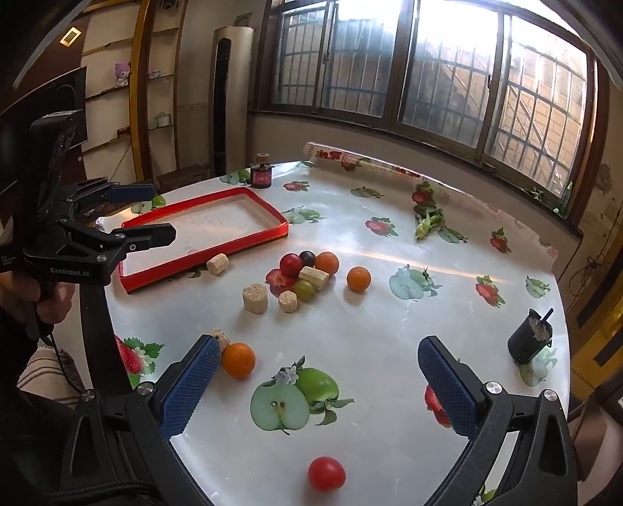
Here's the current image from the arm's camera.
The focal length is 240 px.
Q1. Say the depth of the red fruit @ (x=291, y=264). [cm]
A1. 34.0cm

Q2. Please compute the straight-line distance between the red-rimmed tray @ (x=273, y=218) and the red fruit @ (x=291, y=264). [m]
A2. 0.158m

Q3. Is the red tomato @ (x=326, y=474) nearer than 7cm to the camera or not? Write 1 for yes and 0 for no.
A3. 0

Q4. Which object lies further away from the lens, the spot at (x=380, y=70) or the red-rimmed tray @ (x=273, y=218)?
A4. The spot at (x=380, y=70)

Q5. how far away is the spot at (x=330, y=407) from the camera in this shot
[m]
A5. 0.210m

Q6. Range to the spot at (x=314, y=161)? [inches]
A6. 31.2in

